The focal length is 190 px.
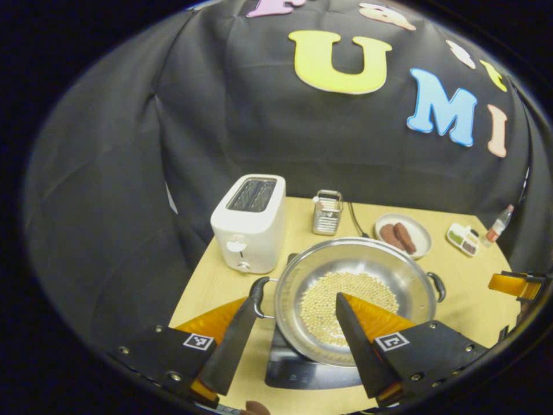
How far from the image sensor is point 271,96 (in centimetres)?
36.3

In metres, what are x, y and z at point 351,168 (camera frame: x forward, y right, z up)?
(0.439, 0.193, 0.119)

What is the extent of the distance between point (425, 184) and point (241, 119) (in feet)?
1.833

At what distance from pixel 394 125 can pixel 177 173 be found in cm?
64.9

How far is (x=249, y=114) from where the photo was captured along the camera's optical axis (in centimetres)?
40.4

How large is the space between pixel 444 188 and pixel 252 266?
1.951 ft

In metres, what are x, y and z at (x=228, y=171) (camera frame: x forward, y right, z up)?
(0.514, -0.141, 0.119)

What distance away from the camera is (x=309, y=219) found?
436mm

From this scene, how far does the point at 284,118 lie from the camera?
0.393 m

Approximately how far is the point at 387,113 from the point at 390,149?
10.8 cm

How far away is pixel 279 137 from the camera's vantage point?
428 millimetres

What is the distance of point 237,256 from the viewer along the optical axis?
10.88 inches

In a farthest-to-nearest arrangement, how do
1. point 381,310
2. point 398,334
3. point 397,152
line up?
point 397,152, point 381,310, point 398,334

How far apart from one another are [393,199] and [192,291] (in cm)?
56.9

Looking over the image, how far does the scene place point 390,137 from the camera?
0.363m

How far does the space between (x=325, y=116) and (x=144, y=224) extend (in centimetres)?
54.1

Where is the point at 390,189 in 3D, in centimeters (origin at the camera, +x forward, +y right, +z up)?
(45.0, 32.4, 6.0)

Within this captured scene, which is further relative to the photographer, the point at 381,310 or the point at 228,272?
the point at 228,272

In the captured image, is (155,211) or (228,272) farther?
(155,211)

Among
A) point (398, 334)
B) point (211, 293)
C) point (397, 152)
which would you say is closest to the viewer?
point (398, 334)

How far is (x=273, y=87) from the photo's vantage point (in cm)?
34.4

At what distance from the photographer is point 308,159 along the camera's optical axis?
0.450 m

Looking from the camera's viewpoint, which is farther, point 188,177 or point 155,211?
point 188,177
